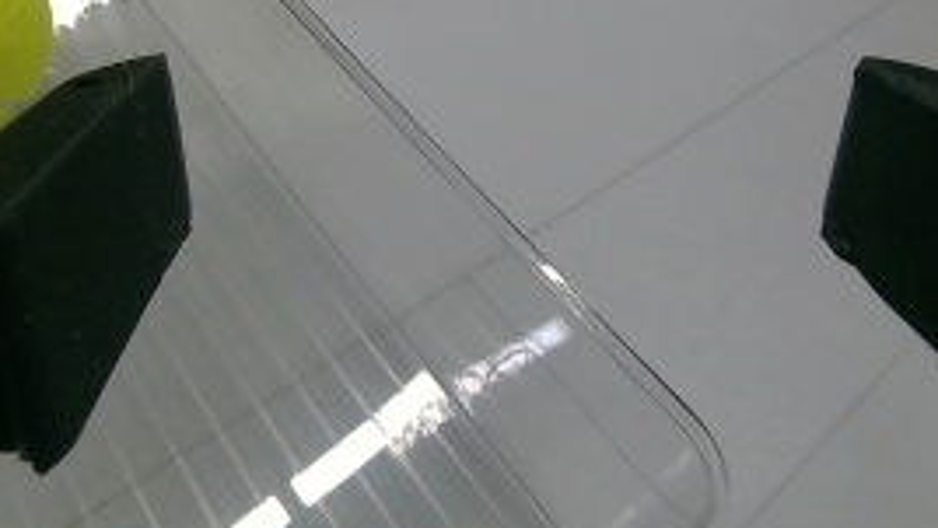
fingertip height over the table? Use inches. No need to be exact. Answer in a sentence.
The tips are 4 inches up.

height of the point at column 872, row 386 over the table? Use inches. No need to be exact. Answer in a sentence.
It's 0 inches up.

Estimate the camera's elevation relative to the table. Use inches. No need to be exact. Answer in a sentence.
The camera is at 7 inches.

